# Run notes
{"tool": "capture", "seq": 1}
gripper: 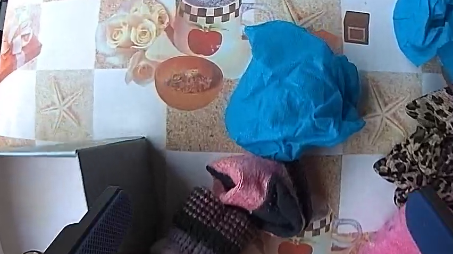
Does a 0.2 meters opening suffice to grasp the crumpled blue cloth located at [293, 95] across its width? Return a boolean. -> True
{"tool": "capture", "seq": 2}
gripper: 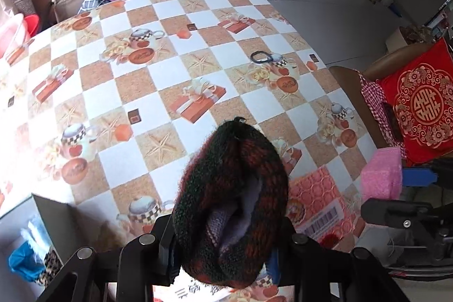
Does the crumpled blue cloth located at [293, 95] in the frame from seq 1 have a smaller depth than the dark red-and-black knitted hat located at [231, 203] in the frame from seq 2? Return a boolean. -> False
